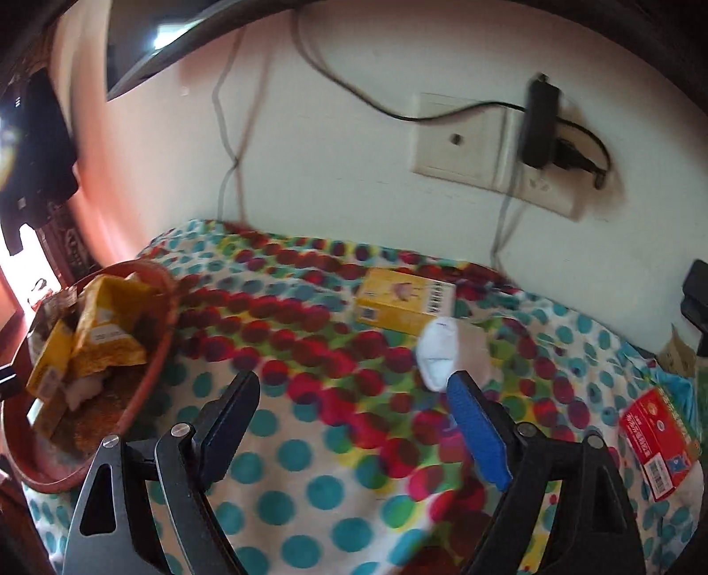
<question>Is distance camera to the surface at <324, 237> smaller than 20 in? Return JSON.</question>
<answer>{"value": true}</answer>
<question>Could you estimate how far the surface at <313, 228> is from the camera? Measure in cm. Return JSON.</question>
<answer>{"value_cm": 35.4}</answer>
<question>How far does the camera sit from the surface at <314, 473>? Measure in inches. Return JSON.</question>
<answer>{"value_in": 6.0}</answer>
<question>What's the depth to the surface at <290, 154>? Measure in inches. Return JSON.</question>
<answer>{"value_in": 11.7}</answer>
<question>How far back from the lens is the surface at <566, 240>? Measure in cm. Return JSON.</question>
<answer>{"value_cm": 21.4}</answer>
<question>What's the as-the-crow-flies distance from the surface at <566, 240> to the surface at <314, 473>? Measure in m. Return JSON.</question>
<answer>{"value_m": 0.309}</answer>
